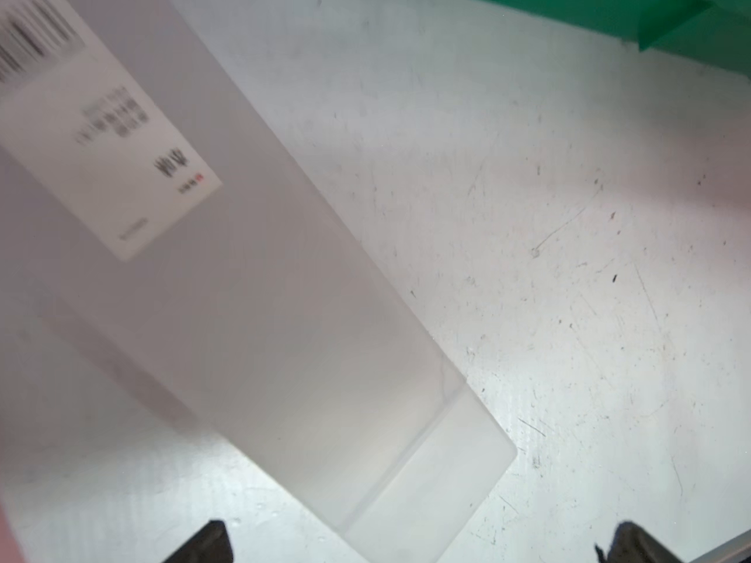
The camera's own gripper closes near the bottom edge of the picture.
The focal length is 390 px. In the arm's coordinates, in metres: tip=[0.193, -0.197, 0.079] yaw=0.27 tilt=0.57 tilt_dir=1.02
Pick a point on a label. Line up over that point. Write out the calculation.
Label: pixel (20, 62)
Where the gripper would land: (343, 441)
Offset right in the picture ≈ -0.089 m
Offset up in the picture ≈ 0.118 m
Picture right, in the arm's axes = (cos(yaw), sin(yaw)) = (cos(0.27), sin(0.27)) = (0.964, 0.267)
Picture up, in the arm's axes = (-sin(yaw), cos(yaw)) = (-0.267, 0.964)
Move = offset right * picture right + offset up * picture up = -0.089 * (0.964, 0.267) + 0.118 * (-0.267, 0.964) = (-0.117, 0.090) m
Goal = tip + move = (0.193, -0.197) + (-0.117, 0.090) = (0.076, -0.107) m
Distance to move = sqrt((-0.117)^2 + 0.090^2) = 0.148 m
Lined up before the move (within 0.02 m)? 0.148 >= 0.02, so no
